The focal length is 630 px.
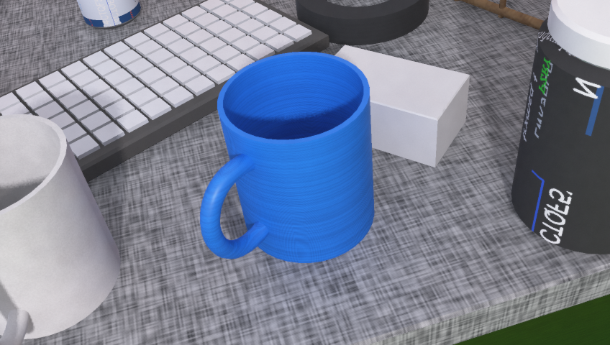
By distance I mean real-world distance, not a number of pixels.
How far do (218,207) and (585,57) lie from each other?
6.97 inches

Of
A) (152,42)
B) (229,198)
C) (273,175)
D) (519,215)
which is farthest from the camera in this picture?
(152,42)

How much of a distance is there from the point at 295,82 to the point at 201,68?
14.2cm

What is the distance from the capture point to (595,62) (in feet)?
0.878

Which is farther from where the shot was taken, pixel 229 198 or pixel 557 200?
pixel 229 198

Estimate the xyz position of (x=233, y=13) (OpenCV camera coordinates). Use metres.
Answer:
(-0.061, -0.137, 0.544)

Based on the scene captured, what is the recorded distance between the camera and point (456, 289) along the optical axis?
334 mm

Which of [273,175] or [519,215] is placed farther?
[519,215]

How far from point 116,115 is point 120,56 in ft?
0.261

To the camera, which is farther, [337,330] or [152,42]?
[152,42]

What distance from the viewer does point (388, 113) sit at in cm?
39.4

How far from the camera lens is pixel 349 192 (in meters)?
0.332

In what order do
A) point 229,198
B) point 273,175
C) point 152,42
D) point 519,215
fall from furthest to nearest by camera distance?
point 152,42
point 229,198
point 519,215
point 273,175

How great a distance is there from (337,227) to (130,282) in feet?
0.402

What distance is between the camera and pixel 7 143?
1.136 ft

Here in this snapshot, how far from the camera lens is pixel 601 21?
268mm

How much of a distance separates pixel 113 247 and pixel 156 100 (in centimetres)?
13.4

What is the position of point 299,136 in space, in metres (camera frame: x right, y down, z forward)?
(-0.003, -0.022, 0.392)

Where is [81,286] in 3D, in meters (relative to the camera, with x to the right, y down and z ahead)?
(-0.118, 0.060, 0.334)

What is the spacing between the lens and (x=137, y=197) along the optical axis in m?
0.411

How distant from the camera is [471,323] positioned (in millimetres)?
333

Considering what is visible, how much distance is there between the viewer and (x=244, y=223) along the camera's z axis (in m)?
0.384

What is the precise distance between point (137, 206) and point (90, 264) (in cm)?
7.4
